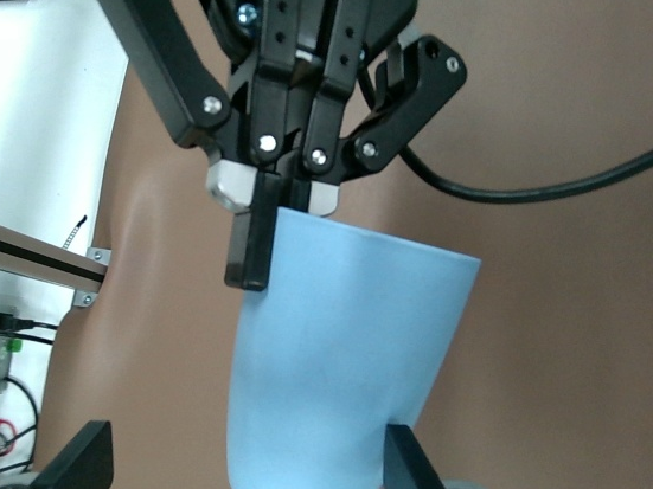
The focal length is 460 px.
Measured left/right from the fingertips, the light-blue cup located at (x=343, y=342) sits 0.030 meters right.
